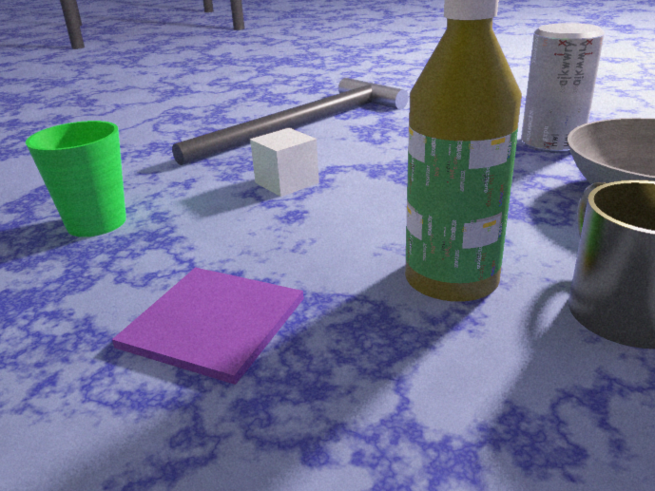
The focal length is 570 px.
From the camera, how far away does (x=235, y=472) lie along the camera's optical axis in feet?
0.92

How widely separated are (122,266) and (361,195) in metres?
0.23

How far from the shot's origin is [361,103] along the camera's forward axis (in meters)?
0.78

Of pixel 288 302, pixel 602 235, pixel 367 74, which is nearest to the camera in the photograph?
pixel 602 235

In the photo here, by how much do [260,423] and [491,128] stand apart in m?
0.21

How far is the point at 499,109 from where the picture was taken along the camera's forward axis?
32.8cm

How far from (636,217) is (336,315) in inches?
8.08

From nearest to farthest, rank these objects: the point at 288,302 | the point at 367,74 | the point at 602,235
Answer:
the point at 602,235, the point at 288,302, the point at 367,74

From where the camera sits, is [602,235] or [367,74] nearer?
[602,235]

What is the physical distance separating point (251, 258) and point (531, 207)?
9.82 inches

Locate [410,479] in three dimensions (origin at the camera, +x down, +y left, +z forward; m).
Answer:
(0.110, -0.039, 0.272)

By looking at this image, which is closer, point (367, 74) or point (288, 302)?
point (288, 302)

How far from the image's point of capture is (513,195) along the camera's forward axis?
530 mm

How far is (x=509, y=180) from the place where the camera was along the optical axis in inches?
14.24

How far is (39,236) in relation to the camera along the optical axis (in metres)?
0.50

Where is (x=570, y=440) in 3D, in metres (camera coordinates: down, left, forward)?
(0.096, -0.120, 0.288)

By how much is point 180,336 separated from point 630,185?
0.983 feet

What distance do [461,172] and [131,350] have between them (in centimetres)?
23.1

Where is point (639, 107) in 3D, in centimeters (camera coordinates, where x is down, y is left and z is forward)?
(-17.5, -39.5, 73.2)

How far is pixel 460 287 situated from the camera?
15.18 inches

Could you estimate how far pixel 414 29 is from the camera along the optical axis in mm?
1289

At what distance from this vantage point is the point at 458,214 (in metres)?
0.36
